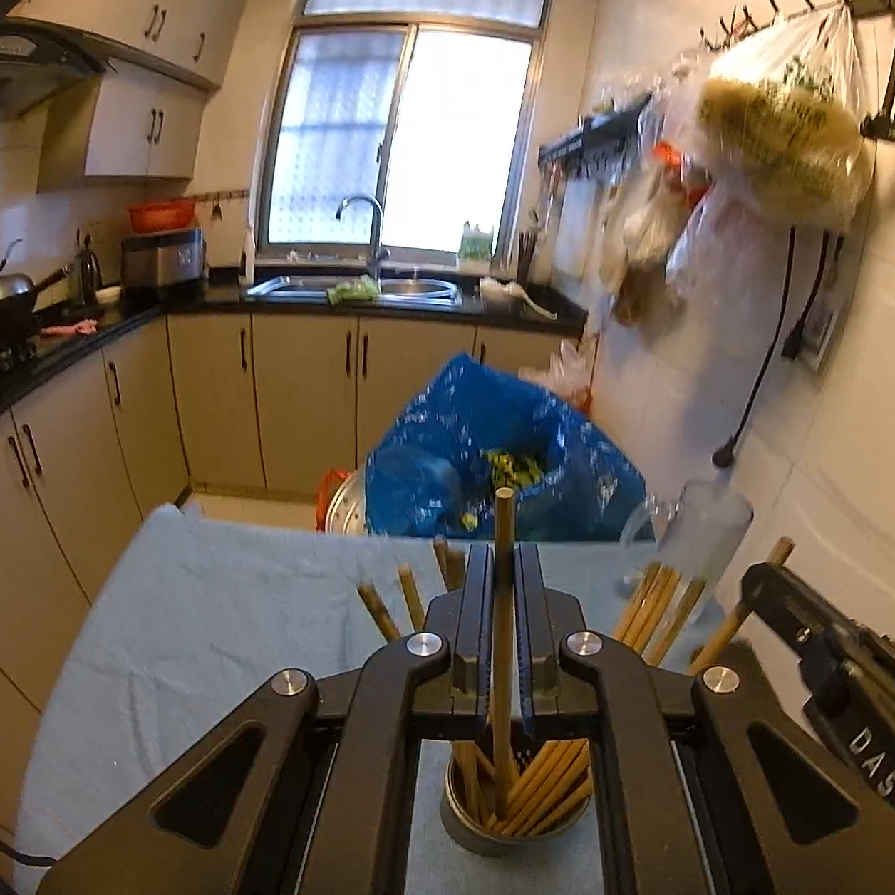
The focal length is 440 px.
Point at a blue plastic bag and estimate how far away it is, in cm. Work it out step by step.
Position in the image: (429, 472)
Edge pixels: (380, 443), (621, 453)
Apparent size = sqrt((621 - 380)**2 + (453 - 443)**2) = 241 px
Real size ~ 41.2 cm
Depth = focal length * real size / apparent size = 440 * 41.2 / 241 = 75.2 cm
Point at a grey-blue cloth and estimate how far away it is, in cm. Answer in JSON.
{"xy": [204, 607], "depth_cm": 33.6}
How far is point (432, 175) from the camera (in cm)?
162.9
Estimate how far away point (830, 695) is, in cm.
7.3
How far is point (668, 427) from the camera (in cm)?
84.3
